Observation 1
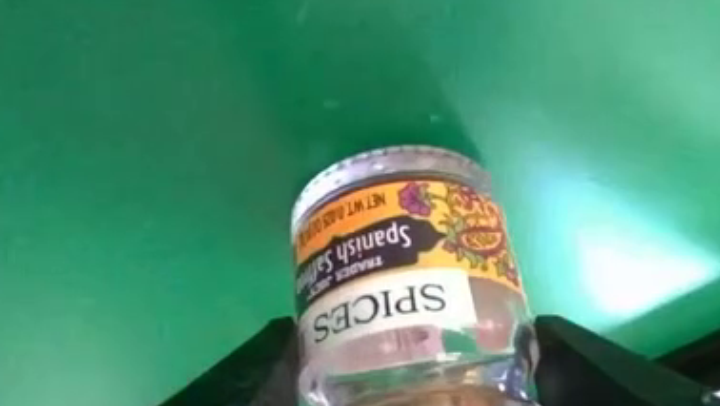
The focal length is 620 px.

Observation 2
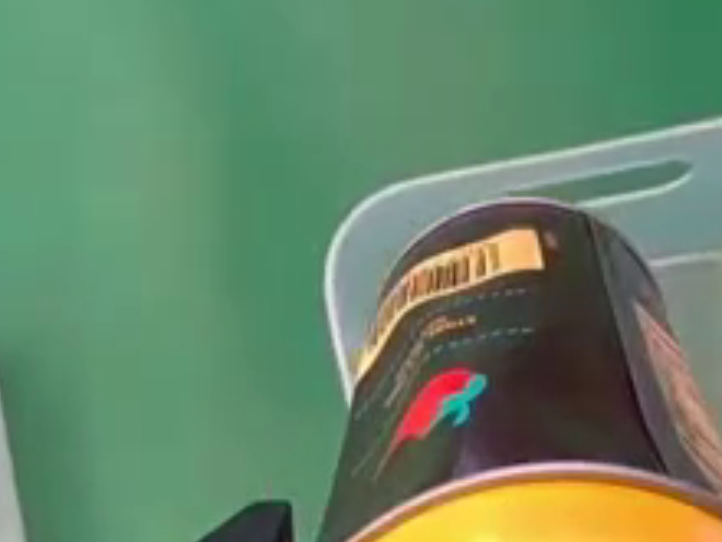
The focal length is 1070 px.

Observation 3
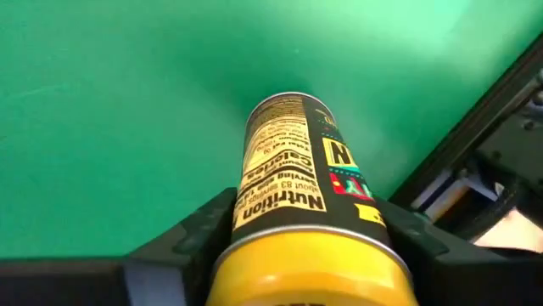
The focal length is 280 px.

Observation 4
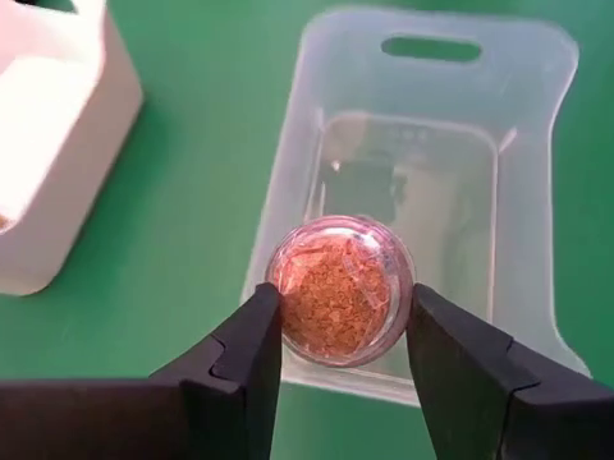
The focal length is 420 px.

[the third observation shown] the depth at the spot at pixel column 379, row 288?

5.6 cm

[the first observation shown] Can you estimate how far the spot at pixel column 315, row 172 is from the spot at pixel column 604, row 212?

6.5 cm

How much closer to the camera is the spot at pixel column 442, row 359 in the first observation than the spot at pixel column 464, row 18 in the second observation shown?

28.4 cm

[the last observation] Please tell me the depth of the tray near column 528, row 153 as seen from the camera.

24.0 cm

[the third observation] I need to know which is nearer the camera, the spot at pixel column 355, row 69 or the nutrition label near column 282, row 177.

the nutrition label near column 282, row 177

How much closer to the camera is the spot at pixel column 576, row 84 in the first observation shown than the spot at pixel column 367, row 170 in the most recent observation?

17.7 cm

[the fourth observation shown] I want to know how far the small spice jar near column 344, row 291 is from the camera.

10.1 cm

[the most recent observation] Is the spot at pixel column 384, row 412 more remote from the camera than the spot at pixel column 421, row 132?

no

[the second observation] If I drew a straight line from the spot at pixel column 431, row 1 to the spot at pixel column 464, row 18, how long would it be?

1.3 cm

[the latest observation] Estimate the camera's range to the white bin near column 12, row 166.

29.6 cm

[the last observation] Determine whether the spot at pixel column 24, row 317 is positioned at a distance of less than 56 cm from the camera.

yes

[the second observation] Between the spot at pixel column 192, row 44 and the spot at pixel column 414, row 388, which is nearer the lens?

the spot at pixel column 414, row 388

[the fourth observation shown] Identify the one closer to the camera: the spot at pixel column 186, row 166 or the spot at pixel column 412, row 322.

the spot at pixel column 412, row 322

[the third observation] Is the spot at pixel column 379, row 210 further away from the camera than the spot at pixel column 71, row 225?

no

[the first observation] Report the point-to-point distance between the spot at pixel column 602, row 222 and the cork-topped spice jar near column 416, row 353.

7.0 cm

